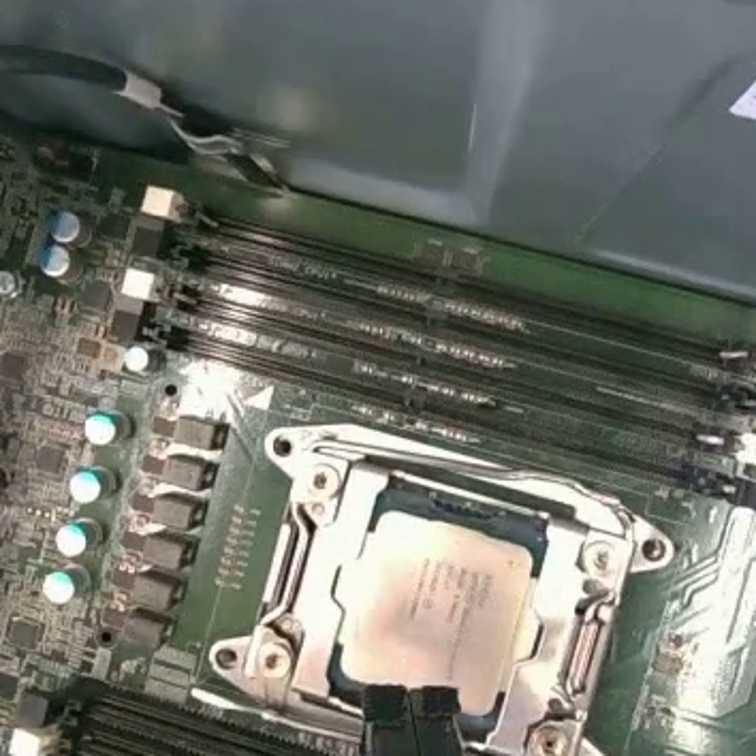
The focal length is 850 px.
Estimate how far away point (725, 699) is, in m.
0.204
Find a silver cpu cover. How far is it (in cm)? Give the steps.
Position in the image: (432, 567)
Opposite edges: (274, 562), (606, 645)
Span in pixels = √((606 - 274)² + (645 - 562)²) = 342 px
Physical span ≈ 8.2 cm
Depth = focal length · physical span / span in pixels = 850 · 8.2 / 342 = 20.4 cm
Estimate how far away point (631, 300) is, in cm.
20.5
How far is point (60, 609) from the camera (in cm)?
22.0
